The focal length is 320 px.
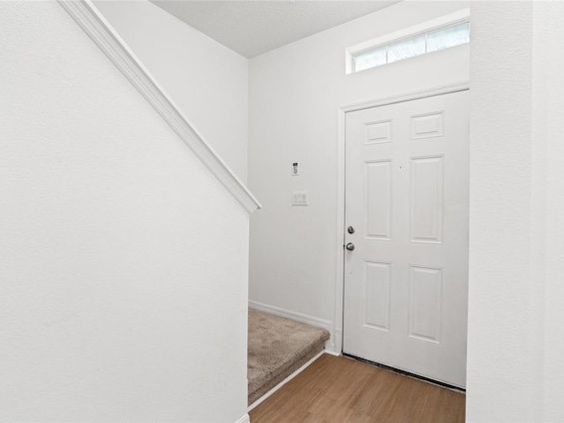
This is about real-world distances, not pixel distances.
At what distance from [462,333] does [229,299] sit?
5.10 feet

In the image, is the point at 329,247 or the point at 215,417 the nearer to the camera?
the point at 215,417

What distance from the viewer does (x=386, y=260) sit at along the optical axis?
7.71ft

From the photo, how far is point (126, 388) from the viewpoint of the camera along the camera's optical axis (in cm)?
113

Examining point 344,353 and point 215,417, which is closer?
point 215,417

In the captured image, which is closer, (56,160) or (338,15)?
(56,160)

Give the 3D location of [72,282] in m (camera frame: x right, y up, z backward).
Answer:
(-0.64, -0.22, -0.98)

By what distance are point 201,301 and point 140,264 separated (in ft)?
1.13

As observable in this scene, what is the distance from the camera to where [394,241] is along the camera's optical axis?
2314 mm

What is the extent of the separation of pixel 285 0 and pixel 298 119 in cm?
89

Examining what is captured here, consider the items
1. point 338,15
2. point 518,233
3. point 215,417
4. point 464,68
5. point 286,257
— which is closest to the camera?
point 518,233

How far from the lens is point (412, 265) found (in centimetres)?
224

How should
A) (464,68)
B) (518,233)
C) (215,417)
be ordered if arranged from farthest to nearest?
(464,68) > (215,417) > (518,233)

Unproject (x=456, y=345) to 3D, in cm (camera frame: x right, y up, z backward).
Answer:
(114, -88, -205)

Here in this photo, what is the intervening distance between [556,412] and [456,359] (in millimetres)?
1230

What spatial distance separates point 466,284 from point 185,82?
8.55 feet

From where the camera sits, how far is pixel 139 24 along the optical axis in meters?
2.34

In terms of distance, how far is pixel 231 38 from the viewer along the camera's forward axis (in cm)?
282

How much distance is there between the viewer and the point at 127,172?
3.60 feet

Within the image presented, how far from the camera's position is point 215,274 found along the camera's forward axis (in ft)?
4.77

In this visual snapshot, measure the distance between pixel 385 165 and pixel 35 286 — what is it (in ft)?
7.01

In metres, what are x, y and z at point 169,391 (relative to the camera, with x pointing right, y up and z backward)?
(-0.45, -0.72, -1.28)

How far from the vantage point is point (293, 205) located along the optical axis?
113 inches
